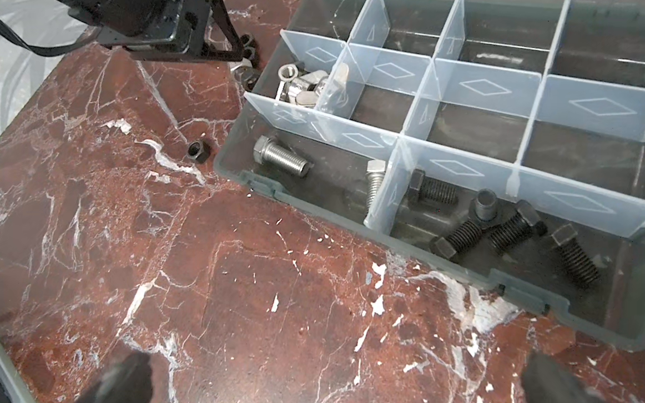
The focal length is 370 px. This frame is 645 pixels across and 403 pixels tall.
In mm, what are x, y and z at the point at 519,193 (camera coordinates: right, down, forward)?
(130, -6, 244)

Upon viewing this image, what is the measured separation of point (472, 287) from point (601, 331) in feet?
0.262

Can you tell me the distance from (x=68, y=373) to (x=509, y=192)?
0.399 meters

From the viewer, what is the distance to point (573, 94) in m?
0.232

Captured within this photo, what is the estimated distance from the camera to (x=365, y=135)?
0.906 ft

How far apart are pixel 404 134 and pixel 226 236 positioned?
0.186 metres

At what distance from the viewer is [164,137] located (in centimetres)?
42.2

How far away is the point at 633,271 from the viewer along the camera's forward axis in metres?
0.216

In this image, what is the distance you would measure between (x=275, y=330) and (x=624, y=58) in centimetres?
32.5

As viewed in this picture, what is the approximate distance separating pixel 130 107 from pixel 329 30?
0.264 meters

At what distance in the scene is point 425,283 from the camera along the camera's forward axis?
27.2 centimetres

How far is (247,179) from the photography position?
30.2 cm

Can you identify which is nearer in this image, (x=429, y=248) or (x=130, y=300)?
(x=429, y=248)

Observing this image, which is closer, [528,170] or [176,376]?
[528,170]

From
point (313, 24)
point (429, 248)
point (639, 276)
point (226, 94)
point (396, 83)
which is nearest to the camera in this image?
point (639, 276)

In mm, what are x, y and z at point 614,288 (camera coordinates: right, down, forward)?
(176, 48, 227)

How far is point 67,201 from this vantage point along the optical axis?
0.443 metres

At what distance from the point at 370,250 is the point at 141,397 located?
0.214 metres

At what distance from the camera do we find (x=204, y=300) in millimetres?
335

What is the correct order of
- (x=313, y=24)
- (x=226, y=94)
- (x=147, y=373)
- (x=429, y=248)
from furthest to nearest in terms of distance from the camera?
1. (x=226, y=94)
2. (x=313, y=24)
3. (x=429, y=248)
4. (x=147, y=373)

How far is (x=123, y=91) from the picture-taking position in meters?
0.477

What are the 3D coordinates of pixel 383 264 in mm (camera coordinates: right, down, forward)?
(46, 42, 287)

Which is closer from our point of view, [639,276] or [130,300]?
[639,276]
